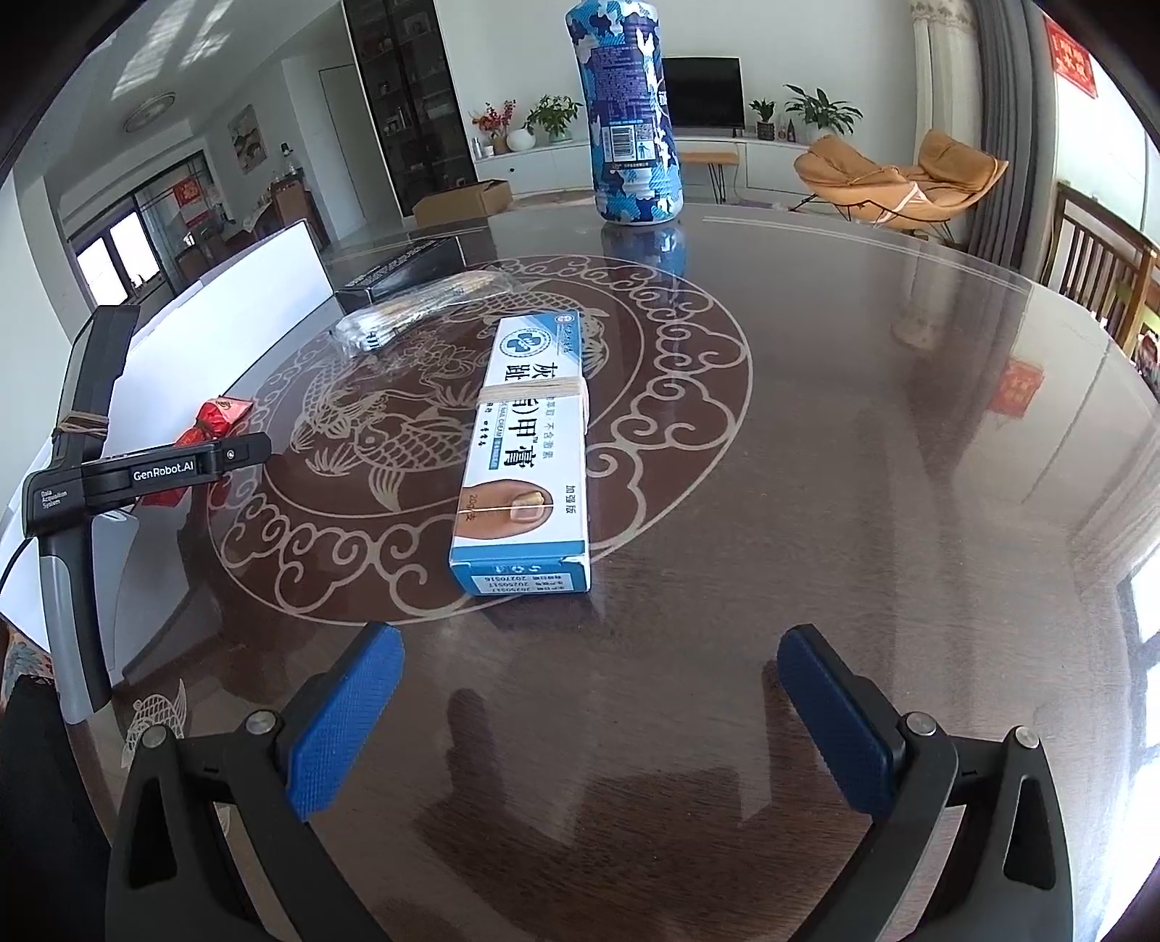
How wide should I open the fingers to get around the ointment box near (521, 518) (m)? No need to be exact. 0.04 m
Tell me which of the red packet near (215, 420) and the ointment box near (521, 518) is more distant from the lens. the red packet
